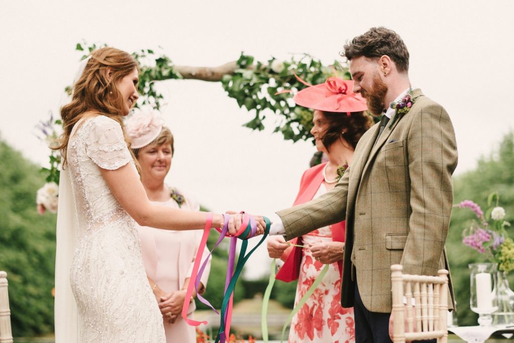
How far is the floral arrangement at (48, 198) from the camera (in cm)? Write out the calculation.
Endpoints: (51, 181), (51, 213)
Actual size ≈ 25.7 cm
Size in pixels = 213 - 181 = 32 px
Focal length ≈ 680 px
Distance from the camera = focal length * actual size / size in pixels = 680 * 25.7 / 32 = 546.1 cm
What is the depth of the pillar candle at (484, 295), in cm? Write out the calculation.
Endpoints: (482, 272), (485, 313)
Actual size ≈ 27.7 cm
Size in pixels = sqrt((485 - 482)^2 + (313 - 272)^2) = 41 px
Distance from the camera = focal length * actual size / size in pixels = 680 * 27.7 / 41 = 459.4 cm
